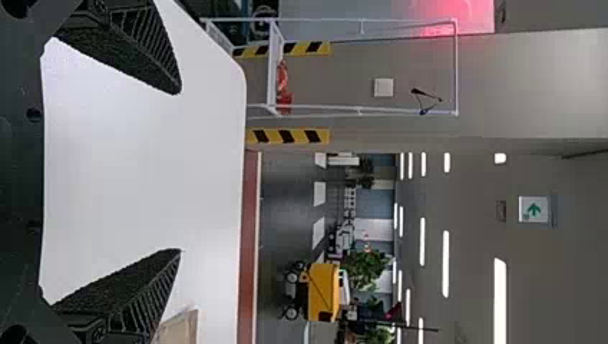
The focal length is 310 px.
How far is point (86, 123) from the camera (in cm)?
26.3
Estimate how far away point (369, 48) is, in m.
2.139
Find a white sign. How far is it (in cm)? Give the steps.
Pixel: (535, 211)
Edges: (519, 209), (549, 209)
Apparent span = 549 - 519 = 30 px
Physical span ~ 24.5 cm
Depth = focal length * physical span / apparent span = 310 * 24.5 / 30 = 253.2 cm
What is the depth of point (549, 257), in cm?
275.4
